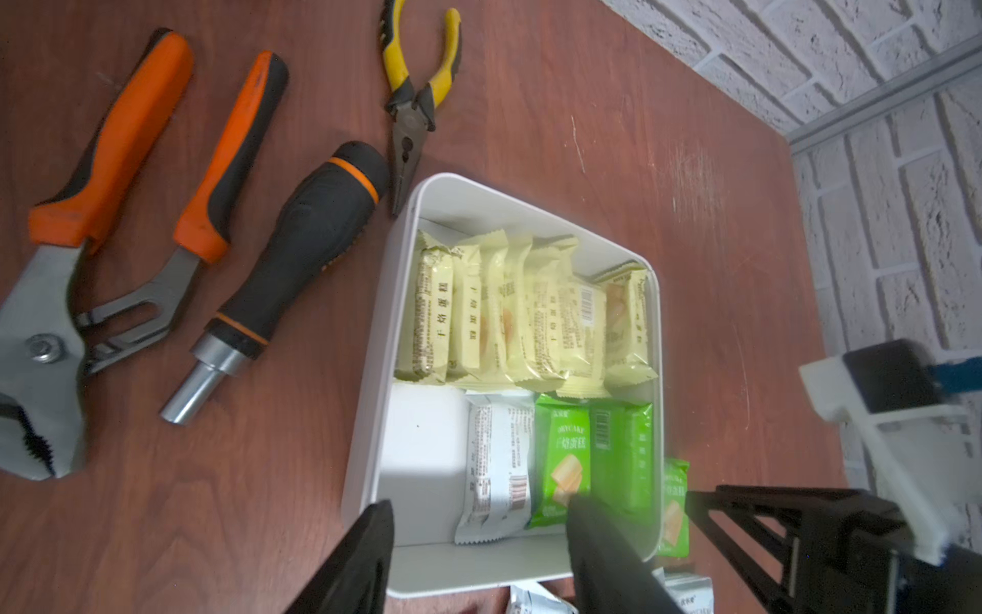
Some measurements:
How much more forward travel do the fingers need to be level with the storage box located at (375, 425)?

5.0 cm

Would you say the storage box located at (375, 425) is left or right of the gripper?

left

